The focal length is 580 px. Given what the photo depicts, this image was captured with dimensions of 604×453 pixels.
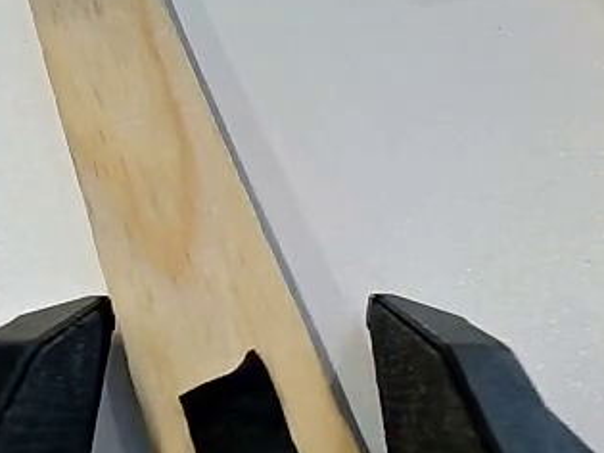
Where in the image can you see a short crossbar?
[158,204]

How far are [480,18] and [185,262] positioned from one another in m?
0.089

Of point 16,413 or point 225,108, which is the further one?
point 225,108

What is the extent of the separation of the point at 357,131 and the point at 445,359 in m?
0.064

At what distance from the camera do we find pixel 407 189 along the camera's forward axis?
4.57 inches

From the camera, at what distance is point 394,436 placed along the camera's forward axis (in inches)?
3.05

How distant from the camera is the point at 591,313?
0.350 feet

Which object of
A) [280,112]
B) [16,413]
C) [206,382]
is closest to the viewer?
[16,413]

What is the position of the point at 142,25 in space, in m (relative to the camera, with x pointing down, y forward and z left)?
(-0.039, 0.116, 0.032)

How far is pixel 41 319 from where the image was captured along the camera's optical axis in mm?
76

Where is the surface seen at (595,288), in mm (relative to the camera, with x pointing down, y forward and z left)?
(11, 109, -52)

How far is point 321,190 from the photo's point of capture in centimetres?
11.5

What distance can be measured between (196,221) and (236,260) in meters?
0.010

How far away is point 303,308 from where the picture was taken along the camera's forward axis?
10.5 centimetres

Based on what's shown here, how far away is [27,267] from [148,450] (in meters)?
0.042

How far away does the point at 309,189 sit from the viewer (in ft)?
0.378

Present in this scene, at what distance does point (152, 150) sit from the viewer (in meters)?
0.104

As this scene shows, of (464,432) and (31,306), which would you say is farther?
(31,306)
